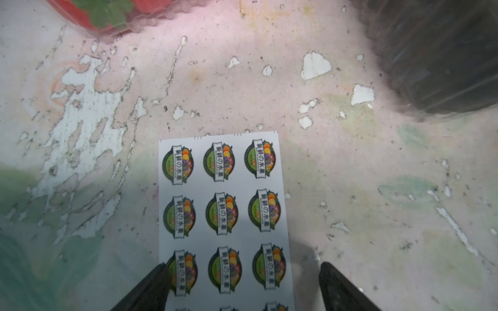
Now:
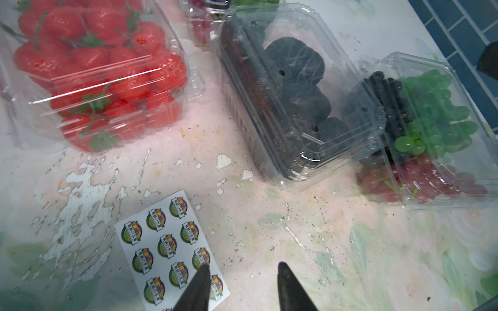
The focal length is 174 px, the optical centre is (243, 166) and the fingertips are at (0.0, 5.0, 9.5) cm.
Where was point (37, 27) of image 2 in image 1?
out of view
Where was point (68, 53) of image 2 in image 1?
out of view
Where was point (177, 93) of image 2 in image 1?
out of view
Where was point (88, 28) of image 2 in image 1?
out of view
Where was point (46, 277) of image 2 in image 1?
[34, 222]
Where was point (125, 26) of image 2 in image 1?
out of view
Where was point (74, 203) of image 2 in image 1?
[72, 117]
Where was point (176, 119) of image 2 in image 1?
out of view
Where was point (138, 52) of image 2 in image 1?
out of view
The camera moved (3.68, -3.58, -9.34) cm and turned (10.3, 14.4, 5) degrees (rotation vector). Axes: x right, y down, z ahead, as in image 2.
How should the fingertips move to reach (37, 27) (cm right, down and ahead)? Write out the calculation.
Match in image 1: out of view, so can't triangulate
Depth by eye ≈ 14.3 cm
Right of the camera ≈ -16.8 cm
Down from the camera ≈ -10.7 cm
From the fingertips = (right, down, depth) - fingertips = (-16.8, -10.7, 14.3) - (0.0, 5.0, 9.5) = (-16.8, -15.7, 4.8) cm
Between the fingers? no
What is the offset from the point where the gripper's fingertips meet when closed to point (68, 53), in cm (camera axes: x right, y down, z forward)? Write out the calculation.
Match in image 1: out of view, so can't triangulate
Depth by eye ≈ 14.2 cm
Right of the camera ≈ -14.2 cm
Down from the camera ≈ -8.7 cm
From the fingertips = (right, down, depth) - fingertips = (-14.2, -8.7, 14.2) - (0.0, 5.0, 9.5) = (-14.2, -13.7, 4.7) cm
Between the fingers? no
